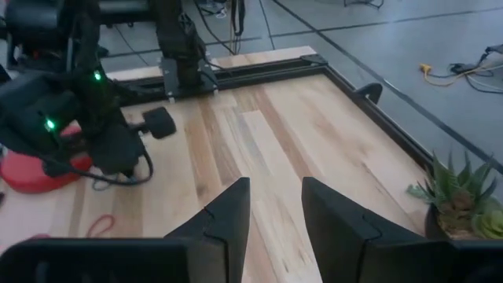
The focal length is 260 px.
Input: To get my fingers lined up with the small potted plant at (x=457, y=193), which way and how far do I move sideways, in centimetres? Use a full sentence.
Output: The lateral shift required before the jaws line up with the small potted plant at (x=457, y=193) is 24.2 centimetres right.
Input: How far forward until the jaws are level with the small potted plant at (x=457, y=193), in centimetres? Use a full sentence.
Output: Depth-wise, along the approach, the small potted plant at (x=457, y=193) lies in front of the fingers by 17.8 centimetres.
